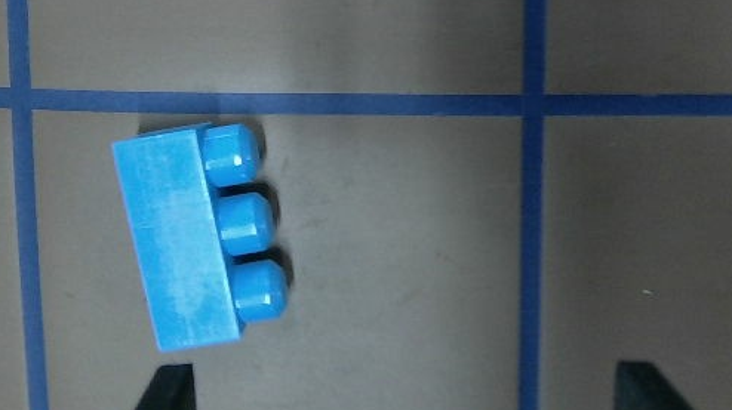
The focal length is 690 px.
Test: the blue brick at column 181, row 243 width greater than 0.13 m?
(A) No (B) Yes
A
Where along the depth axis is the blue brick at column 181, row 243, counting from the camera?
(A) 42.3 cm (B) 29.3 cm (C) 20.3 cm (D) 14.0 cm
B
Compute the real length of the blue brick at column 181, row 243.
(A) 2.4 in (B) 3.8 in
B
